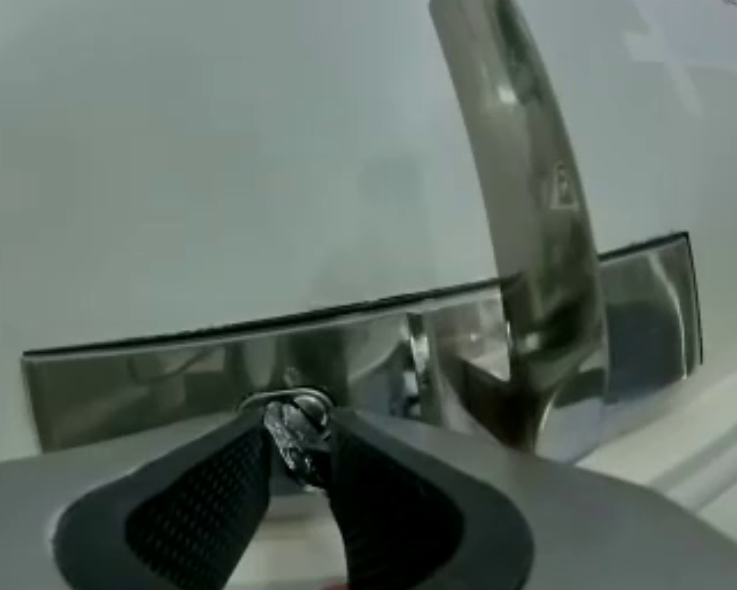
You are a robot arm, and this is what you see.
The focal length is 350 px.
Of the handle at (513, 187) and point (405, 154), the camera is farther from point (405, 154).
Measured from the camera, point (10, 145) is 0.112m away.
Straight-line distance, point (453, 274) to point (398, 159): 0.051m.
The camera is separated from the steel lock plate at (184, 359) by 0.123m.
